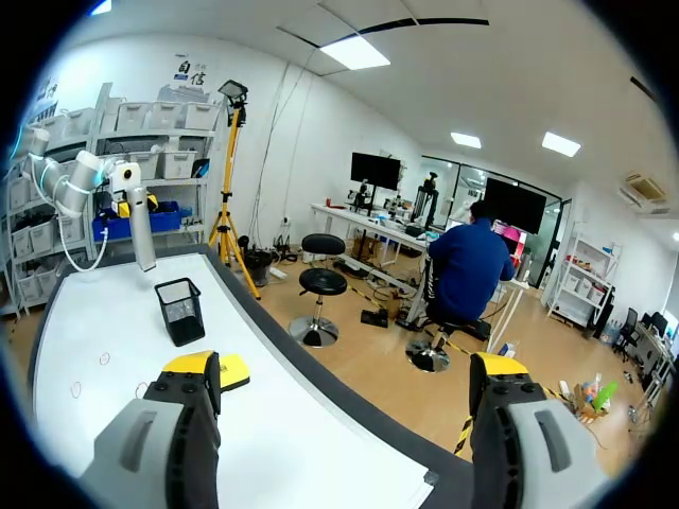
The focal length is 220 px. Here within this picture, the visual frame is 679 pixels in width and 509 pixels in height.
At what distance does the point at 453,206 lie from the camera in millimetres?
5180

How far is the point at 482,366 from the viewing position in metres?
0.075

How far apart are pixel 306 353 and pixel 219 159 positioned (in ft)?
8.141

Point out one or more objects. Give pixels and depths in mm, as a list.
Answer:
- yellow eraser (233, 371): 281 mm

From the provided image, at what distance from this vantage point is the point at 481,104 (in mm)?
2092

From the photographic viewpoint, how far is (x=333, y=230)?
150.40 inches

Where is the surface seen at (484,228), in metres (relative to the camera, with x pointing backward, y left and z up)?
(-1.185, -0.862, 0.193)

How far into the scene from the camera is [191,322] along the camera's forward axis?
32.4cm

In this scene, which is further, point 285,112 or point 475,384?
point 285,112

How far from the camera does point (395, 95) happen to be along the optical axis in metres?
2.781

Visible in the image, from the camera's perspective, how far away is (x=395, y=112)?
11.461 feet

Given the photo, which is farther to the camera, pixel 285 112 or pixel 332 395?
pixel 285 112

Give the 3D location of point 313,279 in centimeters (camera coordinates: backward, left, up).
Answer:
(-140.8, 20.0, -12.5)

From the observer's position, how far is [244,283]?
76.14 inches

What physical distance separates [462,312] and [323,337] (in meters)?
0.980

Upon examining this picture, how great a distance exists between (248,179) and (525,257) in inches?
114.91

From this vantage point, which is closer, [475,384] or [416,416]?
[475,384]

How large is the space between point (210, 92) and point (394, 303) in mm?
2847
